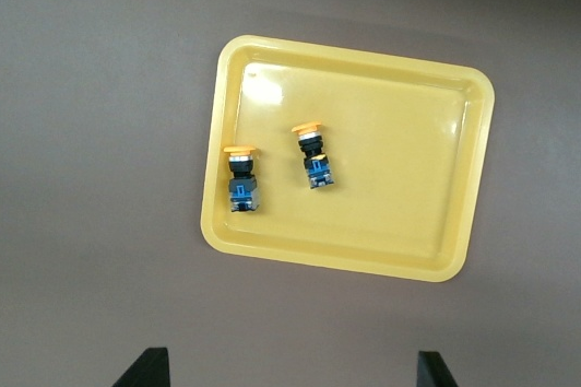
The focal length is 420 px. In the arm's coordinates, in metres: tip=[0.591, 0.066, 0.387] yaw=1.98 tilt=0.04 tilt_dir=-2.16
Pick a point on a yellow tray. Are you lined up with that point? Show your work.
Yellow tray: pixel (405, 121)
Spot straight below the gripper: (319, 226)
Gap right in the picture ≈ 0.111 m
Gap up in the picture ≈ 0.133 m
Picture right, in the arm's axes = (cos(yaw), sin(yaw)) = (cos(1.98), sin(1.98)) = (-0.398, 0.917)
Picture up, in the arm's axes = (-sin(yaw), cos(yaw)) = (-0.917, -0.398)
Move = gap right × picture right + gap up × picture up = 0.111 × (-0.398, 0.917) + 0.133 × (-0.917, -0.398) = (-0.166, 0.049) m
Goal = tip + move = (0.591, 0.066) + (-0.166, 0.049) = (0.425, 0.115) m
Length of the move = √((-0.166)² + 0.049²) = 0.173 m
Lined up (within 0.02 m)? 0.173 ≥ 0.02, so no
